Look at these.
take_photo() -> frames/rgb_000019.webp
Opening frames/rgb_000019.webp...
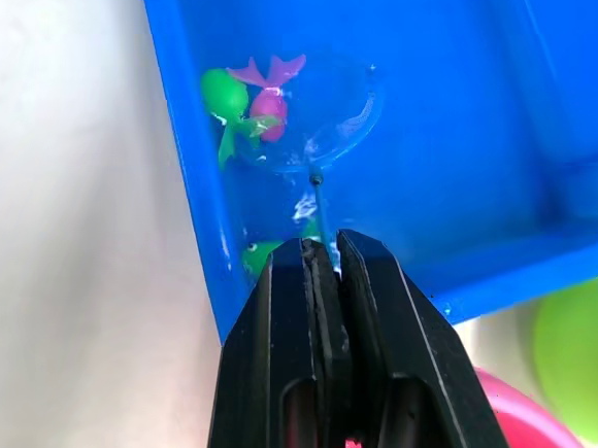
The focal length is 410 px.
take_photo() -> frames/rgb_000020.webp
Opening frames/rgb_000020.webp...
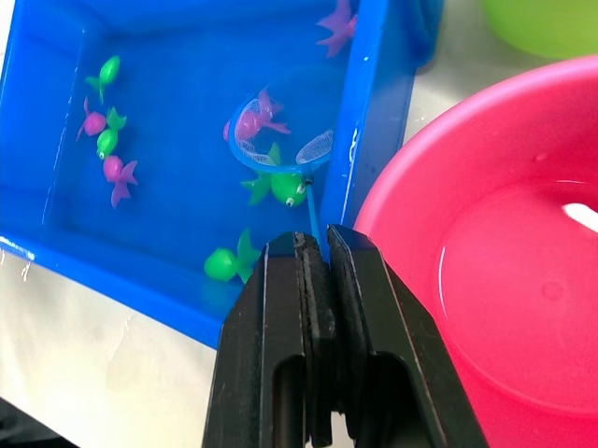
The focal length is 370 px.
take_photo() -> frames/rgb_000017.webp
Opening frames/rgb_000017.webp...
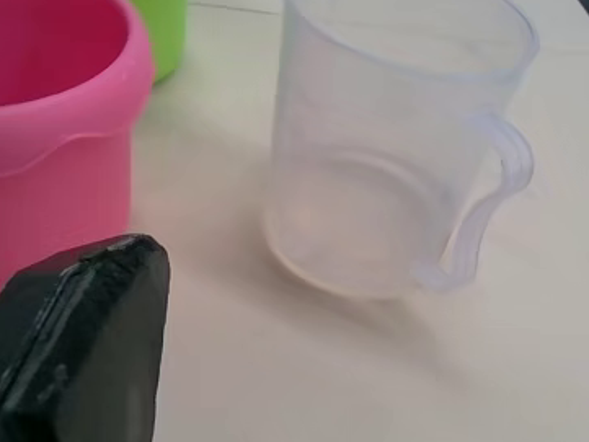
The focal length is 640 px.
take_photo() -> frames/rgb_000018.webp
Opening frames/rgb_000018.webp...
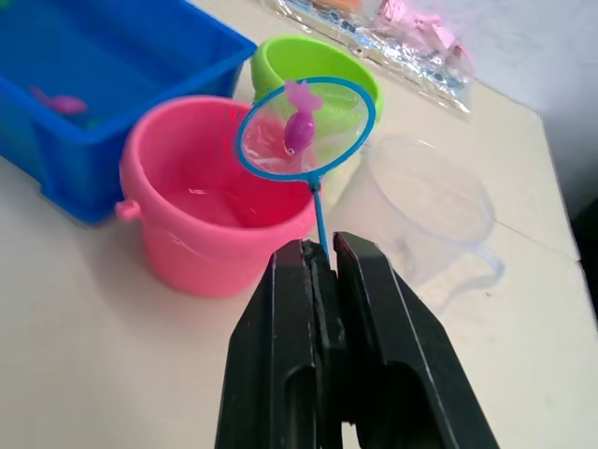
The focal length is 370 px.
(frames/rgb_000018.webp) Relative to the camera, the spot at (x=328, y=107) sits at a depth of 20 cm.
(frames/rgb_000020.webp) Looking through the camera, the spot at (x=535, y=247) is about 14 cm away.
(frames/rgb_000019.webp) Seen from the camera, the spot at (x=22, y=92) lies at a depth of 18 cm.
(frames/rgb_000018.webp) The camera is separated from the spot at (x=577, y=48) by 61 cm.
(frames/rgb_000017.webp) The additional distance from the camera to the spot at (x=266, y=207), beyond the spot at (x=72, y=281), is 19 cm.
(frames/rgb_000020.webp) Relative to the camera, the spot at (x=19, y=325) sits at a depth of 34 cm.
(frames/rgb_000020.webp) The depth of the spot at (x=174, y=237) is 23 cm.
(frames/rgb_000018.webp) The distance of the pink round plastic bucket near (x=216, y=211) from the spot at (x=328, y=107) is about 12 cm.
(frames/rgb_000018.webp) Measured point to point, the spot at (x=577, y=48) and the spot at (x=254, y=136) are 69 cm apart.
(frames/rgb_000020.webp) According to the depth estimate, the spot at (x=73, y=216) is 28 cm from the camera.
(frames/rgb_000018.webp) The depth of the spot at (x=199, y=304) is 23 cm.
